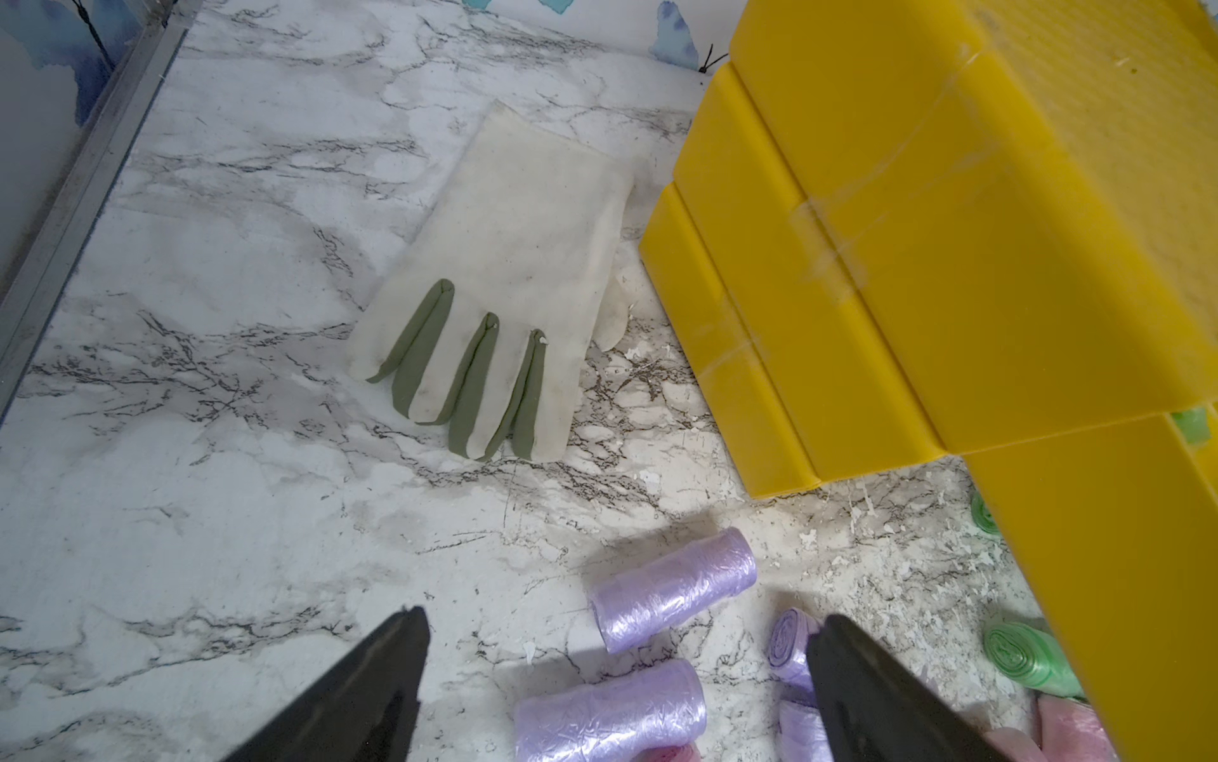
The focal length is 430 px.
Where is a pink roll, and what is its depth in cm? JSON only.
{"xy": [1072, 734], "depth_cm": 28.2}
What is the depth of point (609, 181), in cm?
35.9
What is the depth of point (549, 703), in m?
0.226
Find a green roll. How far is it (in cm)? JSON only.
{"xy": [1025, 655], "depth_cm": 28.9}
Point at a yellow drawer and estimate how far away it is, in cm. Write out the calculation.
Position in the image: (847, 398)
Edges: (693, 122), (885, 469)
Size in pixels = √((885 - 693)² + (469 - 122)²) = 397 px
Real size ≈ 19.7 cm
Distance = focal length · real size / size in pixels = 430 · 19.7 / 397 = 21.3 cm
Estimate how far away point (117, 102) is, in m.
0.301
